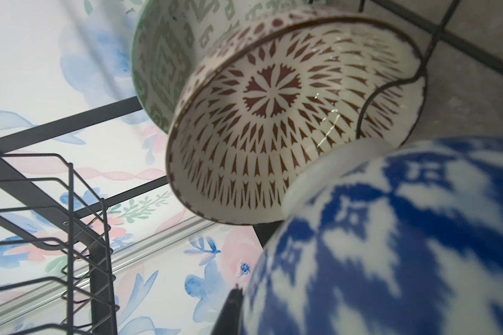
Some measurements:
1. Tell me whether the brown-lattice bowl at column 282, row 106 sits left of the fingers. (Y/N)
N
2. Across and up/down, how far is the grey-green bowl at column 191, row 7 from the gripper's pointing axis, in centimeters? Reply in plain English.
The in-plane displacement from the gripper axis to the grey-green bowl at column 191, row 7 amounts to 3.0 centimeters to the left and 9.2 centimeters up.
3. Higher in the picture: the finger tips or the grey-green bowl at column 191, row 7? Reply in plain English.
In the picture, the grey-green bowl at column 191, row 7 appears higher than the finger tips.
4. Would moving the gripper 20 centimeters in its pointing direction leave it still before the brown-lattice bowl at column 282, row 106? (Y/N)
N
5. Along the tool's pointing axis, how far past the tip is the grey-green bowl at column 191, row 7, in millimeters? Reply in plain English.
Measured along the approach axis, the fingertips are short of the grey-green bowl at column 191, row 7 by 76 millimeters.
